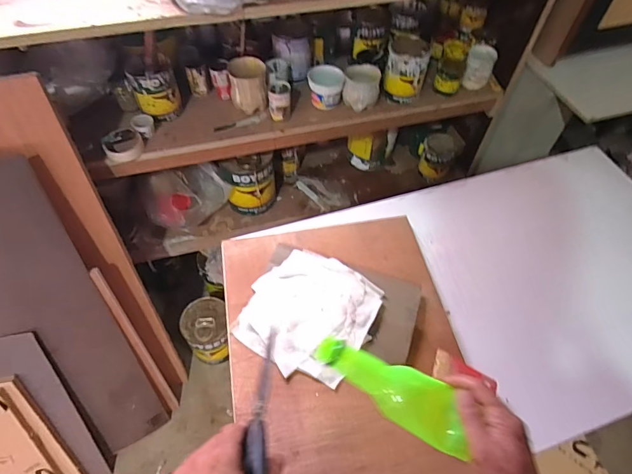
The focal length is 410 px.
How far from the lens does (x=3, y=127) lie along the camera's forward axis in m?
0.759

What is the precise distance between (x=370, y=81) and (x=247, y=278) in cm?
66.9

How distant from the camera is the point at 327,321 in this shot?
555 millimetres

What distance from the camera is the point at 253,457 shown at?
1.280ft

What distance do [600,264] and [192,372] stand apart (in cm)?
120.8

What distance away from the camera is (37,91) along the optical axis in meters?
0.736

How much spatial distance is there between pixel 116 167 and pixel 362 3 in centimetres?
66.1

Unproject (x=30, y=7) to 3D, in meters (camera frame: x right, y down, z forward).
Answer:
(-0.500, -0.402, 0.710)

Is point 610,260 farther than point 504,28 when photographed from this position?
No

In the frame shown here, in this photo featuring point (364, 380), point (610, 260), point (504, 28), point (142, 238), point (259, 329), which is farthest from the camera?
point (142, 238)

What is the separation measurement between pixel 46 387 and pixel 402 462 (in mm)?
945

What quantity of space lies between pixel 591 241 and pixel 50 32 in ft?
3.305

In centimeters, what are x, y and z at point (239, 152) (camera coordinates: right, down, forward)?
(-19.6, -21.7, 103.6)

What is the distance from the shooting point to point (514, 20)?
3.473 ft

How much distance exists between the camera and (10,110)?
0.743 meters

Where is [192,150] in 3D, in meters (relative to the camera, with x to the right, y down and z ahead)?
(-0.304, -0.214, 0.997)

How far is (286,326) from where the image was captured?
1.820 ft

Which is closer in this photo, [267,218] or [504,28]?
[504,28]

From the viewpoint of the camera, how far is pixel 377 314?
0.558 metres

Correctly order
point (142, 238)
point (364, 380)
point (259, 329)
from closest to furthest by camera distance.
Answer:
point (364, 380) → point (259, 329) → point (142, 238)

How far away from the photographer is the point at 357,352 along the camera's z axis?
1.370ft

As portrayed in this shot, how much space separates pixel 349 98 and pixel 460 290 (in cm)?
61.9

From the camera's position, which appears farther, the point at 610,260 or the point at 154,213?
the point at 154,213
